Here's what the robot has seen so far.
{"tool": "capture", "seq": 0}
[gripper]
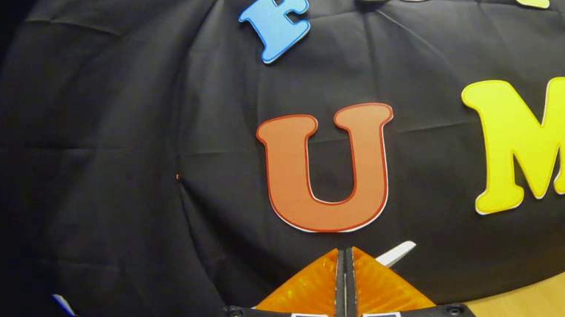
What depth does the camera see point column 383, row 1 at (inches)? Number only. 17.9
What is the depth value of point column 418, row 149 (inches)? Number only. 15.0
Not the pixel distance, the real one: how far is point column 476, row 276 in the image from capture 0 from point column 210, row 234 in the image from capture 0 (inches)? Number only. 24.9
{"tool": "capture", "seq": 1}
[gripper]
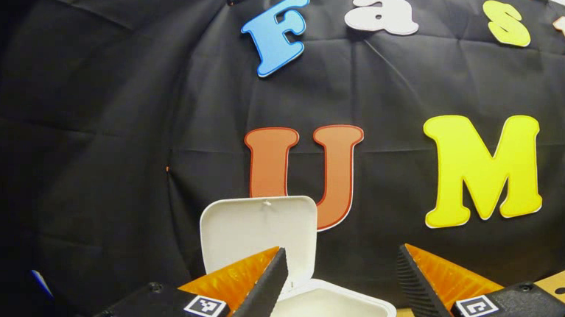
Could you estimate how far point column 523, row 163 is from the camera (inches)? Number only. 13.6
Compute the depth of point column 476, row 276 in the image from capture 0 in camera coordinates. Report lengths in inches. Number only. 11.6
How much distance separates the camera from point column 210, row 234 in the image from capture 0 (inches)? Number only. 22.5
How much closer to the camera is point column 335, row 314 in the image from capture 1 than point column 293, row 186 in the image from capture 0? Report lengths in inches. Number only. 6.9
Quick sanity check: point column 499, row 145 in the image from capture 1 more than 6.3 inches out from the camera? yes
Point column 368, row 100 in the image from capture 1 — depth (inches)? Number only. 21.0
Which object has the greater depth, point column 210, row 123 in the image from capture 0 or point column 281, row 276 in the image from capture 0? point column 210, row 123 in the image from capture 0
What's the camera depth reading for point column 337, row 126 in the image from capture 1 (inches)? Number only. 21.4
